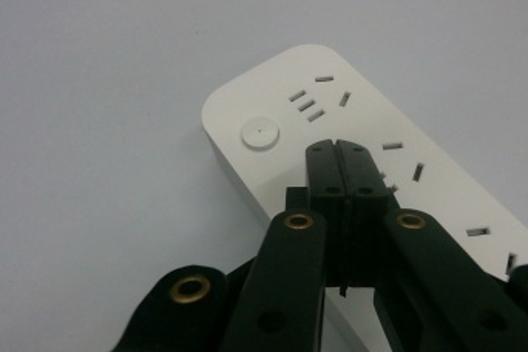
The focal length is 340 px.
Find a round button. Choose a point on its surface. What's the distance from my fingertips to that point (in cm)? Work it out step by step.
Where the fingertips would meet: at (340, 191), depth ≈ 11.2 cm
Round button: at (260, 133), depth ≈ 12.7 cm
Ahead = object depth - fingertip depth = 12.7 - 11.2 = 1.5 cm
Right of the fingertips ≈ -2.9 cm
Down from the fingertips ≈ -2.2 cm
Distance = √(ahead² + right² + down²) = √(1.5² + (-2.9)² + (-2.2)²) = 3.9 cm
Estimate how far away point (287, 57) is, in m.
0.146
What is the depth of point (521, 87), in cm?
17.9
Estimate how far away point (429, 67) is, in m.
0.187
